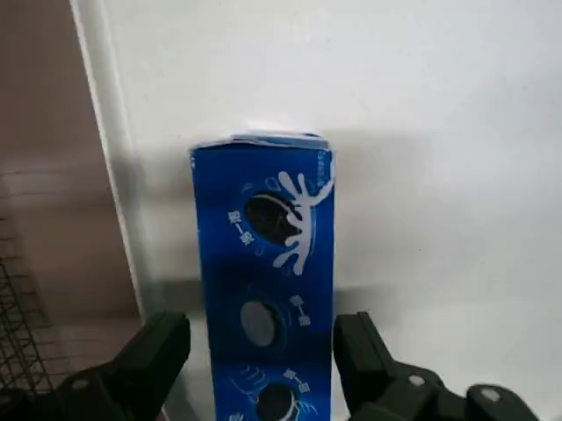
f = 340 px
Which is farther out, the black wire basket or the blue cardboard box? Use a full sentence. For the black wire basket versus the blue cardboard box, the deeper object is the black wire basket.
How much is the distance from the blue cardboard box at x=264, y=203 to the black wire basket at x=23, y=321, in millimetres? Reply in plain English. Straight-line distance, the blue cardboard box at x=264, y=203 to the black wire basket at x=23, y=321: 208 millimetres.
